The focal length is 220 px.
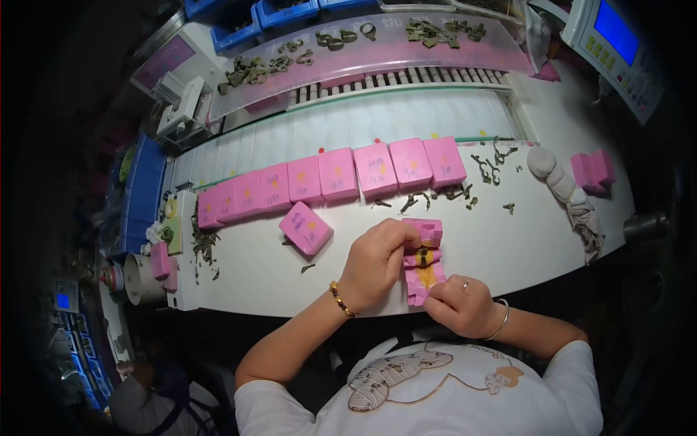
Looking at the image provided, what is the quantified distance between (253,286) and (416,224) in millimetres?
289

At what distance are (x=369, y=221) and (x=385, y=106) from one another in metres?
0.209

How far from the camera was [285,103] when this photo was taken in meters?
0.412

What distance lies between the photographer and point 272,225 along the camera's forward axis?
0.371 metres

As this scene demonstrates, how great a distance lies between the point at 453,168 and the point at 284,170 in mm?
265

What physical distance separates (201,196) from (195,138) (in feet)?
0.718

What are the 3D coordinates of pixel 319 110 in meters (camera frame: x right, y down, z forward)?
(-0.060, -0.203, 0.383)

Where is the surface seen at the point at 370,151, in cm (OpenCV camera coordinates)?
(2.8, -10.1, 32.6)

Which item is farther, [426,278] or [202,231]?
[202,231]

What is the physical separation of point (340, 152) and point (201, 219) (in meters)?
0.296

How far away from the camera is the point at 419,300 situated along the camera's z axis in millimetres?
265

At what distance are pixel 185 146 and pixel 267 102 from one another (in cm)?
27.9

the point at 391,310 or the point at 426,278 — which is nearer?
the point at 426,278

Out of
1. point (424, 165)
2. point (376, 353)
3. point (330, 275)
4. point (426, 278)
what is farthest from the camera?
point (376, 353)

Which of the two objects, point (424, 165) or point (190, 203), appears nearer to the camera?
point (424, 165)

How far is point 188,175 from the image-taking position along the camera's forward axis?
430 millimetres

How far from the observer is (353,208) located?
13.70 inches

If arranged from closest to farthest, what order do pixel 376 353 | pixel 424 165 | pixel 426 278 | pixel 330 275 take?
pixel 426 278
pixel 424 165
pixel 330 275
pixel 376 353

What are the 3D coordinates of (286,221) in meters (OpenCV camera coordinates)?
(-0.099, 0.005, 0.330)

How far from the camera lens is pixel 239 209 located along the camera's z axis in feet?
1.156

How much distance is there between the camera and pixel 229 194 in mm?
361

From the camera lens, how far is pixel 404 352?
30.8 centimetres

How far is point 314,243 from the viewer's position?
318 mm
